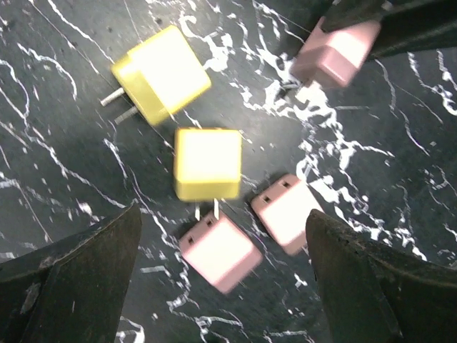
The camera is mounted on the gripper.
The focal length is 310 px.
If this photo were mirrored left to right, would the yellow plug at (158, 71) end up on the right half?
a: yes
b: no
Answer:
a
In the camera image, does the pink plug at (285, 204) fail to be on the gripper's right?
a: no
b: yes
Answer:
a
If you walked around to the far side and faced the camera, would the pink plug at (285, 204) be on your left or right relative to the yellow plug at (158, 71)?
a: left
b: right
Answer:
a
